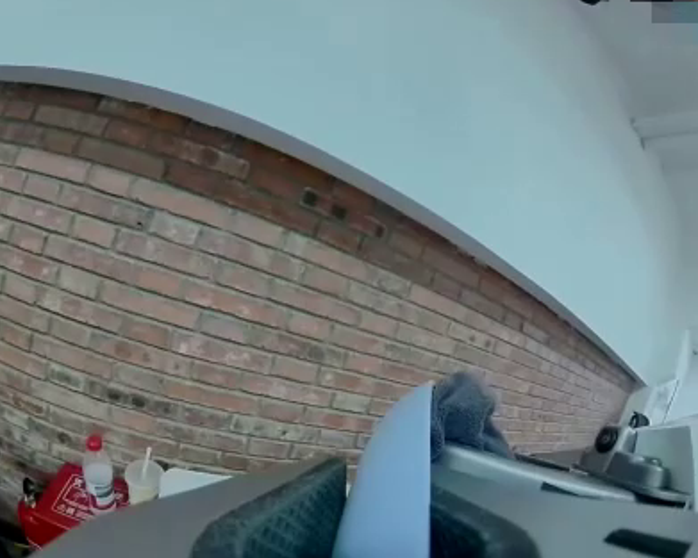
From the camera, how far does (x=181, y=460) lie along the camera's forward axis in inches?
21.82

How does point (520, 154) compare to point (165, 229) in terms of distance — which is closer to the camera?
point (165, 229)

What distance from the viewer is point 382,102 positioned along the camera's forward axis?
21.48 inches

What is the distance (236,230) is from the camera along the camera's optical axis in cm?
60.6

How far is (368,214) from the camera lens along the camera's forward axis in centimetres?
71.6

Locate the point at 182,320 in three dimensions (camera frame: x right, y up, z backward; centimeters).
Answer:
(-38.4, -8.4, -56.5)

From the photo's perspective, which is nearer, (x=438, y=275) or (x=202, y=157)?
(x=202, y=157)

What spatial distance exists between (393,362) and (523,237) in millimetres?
539

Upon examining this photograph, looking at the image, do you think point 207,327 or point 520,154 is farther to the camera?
point 520,154

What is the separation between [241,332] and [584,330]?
1.43 metres

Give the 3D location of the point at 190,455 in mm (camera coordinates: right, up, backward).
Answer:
(-434, -454, -563)

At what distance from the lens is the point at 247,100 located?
0.46 meters

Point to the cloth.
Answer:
(468, 407)

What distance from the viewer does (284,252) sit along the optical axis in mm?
645

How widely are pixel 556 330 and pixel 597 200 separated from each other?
1.991 ft

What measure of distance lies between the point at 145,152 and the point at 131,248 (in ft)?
0.73

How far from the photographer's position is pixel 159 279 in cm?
54.7

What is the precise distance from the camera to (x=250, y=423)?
2.026ft
